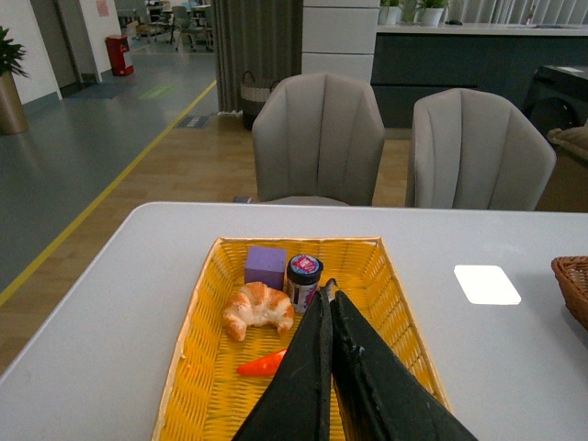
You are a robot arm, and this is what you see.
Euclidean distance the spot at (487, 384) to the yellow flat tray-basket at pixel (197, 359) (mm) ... 363
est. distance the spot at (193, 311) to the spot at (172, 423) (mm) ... 141
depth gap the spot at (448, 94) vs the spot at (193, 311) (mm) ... 665
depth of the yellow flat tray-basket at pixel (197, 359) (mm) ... 432
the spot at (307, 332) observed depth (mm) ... 80
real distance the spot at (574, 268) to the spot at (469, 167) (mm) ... 671
